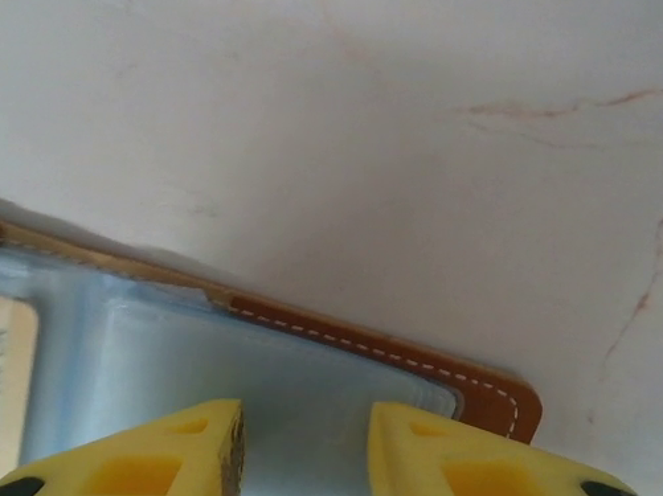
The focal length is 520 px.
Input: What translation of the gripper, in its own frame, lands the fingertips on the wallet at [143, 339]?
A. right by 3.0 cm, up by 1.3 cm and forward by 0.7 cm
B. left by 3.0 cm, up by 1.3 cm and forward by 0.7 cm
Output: B
